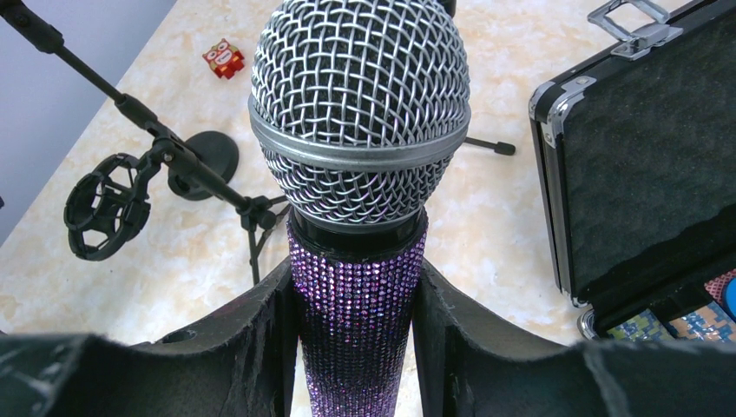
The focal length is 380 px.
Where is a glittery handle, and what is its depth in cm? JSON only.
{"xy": [353, 295], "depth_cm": 9.9}
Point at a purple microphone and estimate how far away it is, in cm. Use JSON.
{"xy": [358, 106], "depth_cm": 6.7}
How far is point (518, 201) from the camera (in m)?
0.408
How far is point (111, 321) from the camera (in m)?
0.487
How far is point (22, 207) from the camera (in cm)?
64.9
